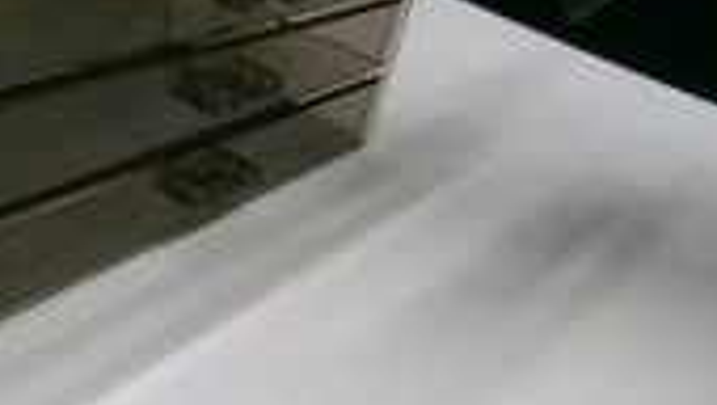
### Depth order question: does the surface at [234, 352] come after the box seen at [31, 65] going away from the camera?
yes

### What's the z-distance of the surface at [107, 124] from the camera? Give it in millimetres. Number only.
247

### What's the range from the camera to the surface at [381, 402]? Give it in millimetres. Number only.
263

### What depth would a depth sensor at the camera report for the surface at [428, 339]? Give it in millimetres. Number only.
297

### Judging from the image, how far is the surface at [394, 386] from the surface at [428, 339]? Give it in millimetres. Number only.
30

